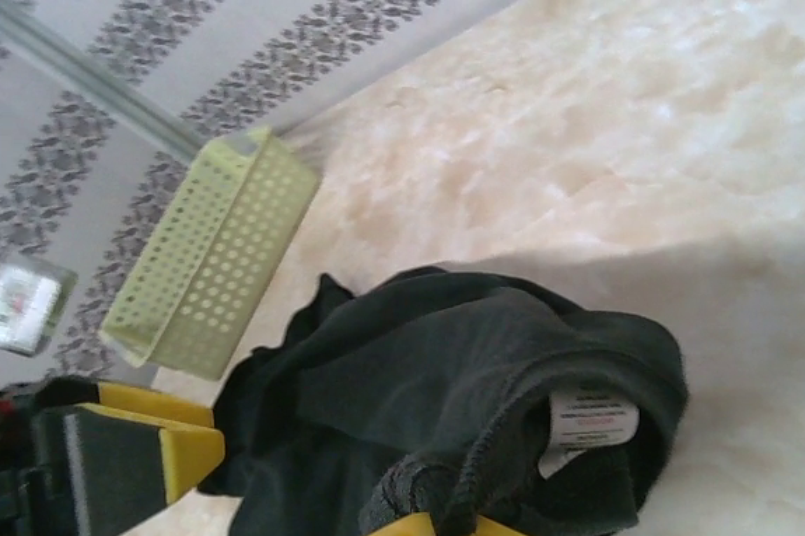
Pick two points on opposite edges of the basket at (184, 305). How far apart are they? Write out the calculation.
True size ≈ 26.9 cm
Opposite edges: (154, 362), (274, 137)
Apparent size = √((274 - 154)² + (362 - 137)²) = 255 px
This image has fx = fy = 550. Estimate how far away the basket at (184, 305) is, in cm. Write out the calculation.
Depth = focal length × true size / apparent size = 550 × 26.9 / 255 = 58.0 cm
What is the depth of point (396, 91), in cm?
62.1
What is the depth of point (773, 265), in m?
0.271
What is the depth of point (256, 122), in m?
0.797
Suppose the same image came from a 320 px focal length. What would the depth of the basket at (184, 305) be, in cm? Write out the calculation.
Depth = focal length × true size / apparent size = 320 × 26.9 / 255 = 33.8 cm
